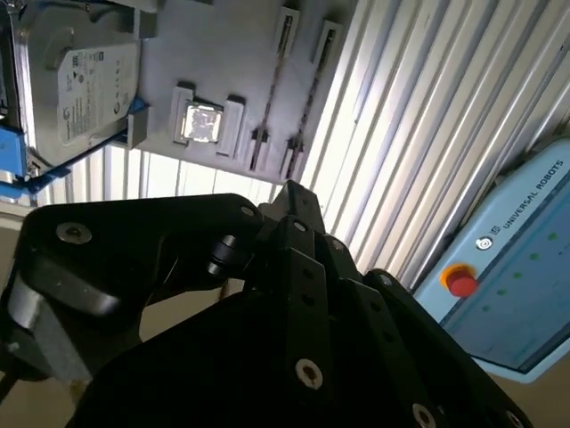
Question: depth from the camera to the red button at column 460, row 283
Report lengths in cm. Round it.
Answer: 38

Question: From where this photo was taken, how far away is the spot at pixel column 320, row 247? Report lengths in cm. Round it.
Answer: 12

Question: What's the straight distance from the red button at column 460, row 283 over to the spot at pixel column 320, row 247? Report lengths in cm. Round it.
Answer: 32

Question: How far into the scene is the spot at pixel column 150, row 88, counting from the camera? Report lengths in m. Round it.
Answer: 0.32

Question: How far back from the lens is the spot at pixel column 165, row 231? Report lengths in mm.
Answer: 89

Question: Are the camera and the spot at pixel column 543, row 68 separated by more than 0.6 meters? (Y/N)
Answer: N

